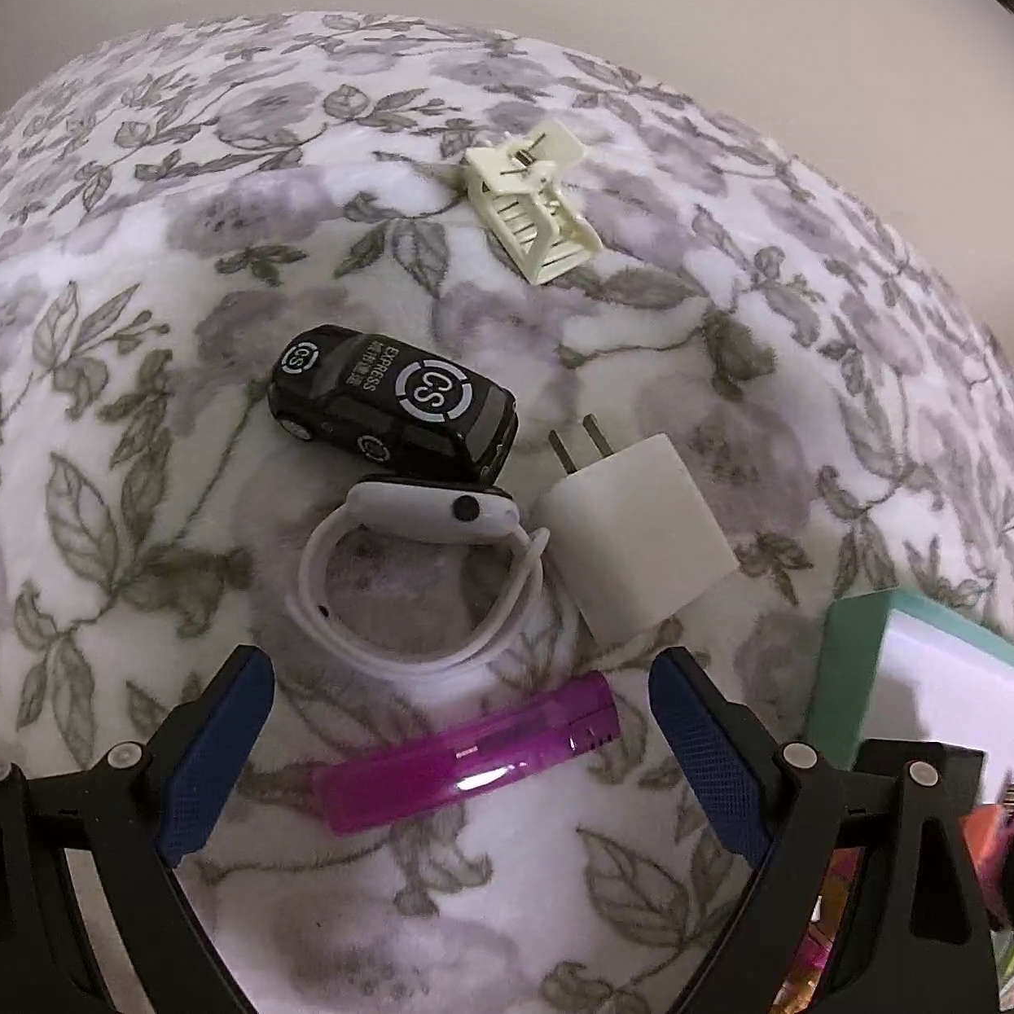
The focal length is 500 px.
Query: If objects in the photo were listed from top to bottom, which of the black toy car or the purple lighter would come earlier?
Result: the black toy car
Query: If y counts upward from the bottom of the image, does max(y of the black toy car, y of the purple lighter) equal the y of the black toy car?
Result: yes
